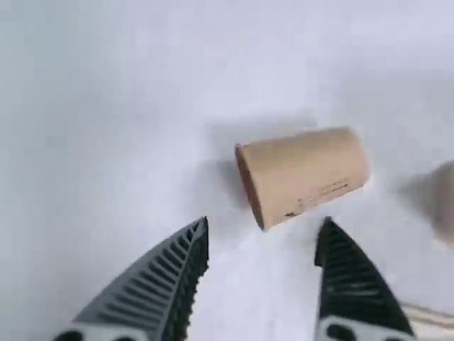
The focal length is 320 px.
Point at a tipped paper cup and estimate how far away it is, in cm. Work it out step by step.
Location: (301, 174)
Edges: (293, 135), (315, 205)
Size in the image = √((315 − 293)² + (205 − 135)²) = 73 px
Actual size ≈ 5.8 cm
Distance = focal length × actual size ÷ size in the image = 320 × 5.8 ÷ 73 = 25.4 cm
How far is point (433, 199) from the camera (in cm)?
27.8
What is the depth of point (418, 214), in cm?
27.8
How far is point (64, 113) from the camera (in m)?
0.341
